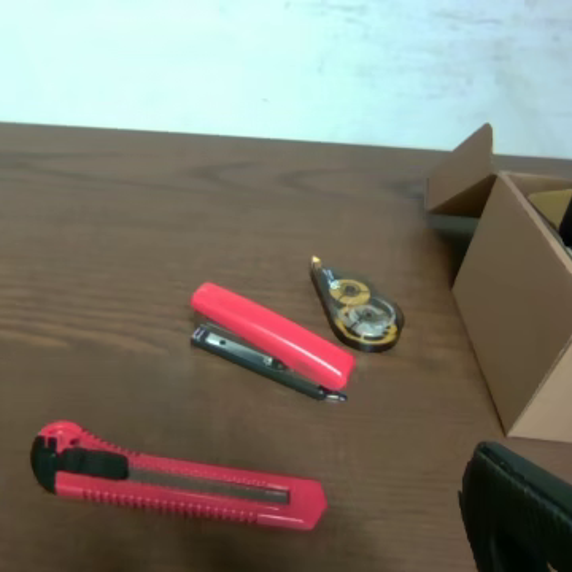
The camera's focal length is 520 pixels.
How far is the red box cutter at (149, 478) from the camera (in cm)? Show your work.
Real size ≈ 14.1 cm
Edge pixels: (33, 451), (317, 519)
Size in pixels = √((317 − 33)² + (519 − 451)²) = 292 px
Distance = focal length × real size ÷ size in pixels = 520 × 14.1 ÷ 292 = 25.1 cm
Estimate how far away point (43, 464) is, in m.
0.249
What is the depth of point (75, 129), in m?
0.592
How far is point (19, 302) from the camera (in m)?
0.355
